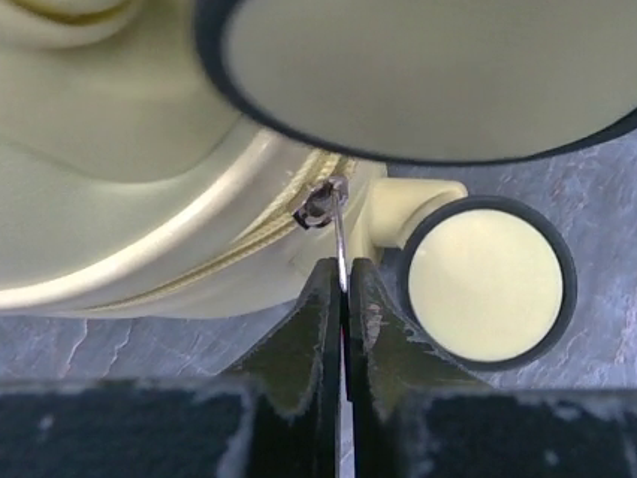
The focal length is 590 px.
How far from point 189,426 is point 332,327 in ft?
0.22

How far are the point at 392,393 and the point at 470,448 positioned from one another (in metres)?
0.04

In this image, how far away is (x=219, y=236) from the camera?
0.441ft

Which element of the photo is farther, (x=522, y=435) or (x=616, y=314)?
(x=616, y=314)

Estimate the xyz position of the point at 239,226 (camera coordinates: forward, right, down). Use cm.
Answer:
(13.5, -1.8, -0.3)

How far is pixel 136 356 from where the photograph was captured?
0.27m

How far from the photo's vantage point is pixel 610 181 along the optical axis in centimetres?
21.9

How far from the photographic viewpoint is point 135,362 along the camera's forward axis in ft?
0.87

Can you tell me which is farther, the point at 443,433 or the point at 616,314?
the point at 616,314

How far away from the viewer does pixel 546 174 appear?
0.23 m

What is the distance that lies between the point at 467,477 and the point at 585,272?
0.674ft

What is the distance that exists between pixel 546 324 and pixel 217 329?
0.14 meters

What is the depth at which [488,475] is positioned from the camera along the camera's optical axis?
0.101ft

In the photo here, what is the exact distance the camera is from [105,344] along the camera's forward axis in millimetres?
272

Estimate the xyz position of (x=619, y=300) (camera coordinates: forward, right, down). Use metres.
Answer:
(0.208, 0.110, 0.023)

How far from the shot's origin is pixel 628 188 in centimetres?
21.7

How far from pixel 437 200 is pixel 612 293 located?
76mm

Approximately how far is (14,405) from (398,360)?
0.06 m

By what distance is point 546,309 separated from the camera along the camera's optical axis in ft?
0.55

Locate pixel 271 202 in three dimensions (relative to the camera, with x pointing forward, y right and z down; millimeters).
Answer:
(133, -10, -8)
